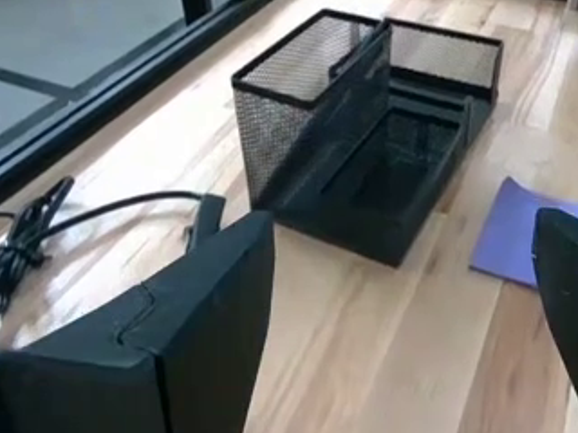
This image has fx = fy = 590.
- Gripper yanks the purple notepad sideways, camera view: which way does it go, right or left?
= left
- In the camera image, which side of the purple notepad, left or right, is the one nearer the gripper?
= left
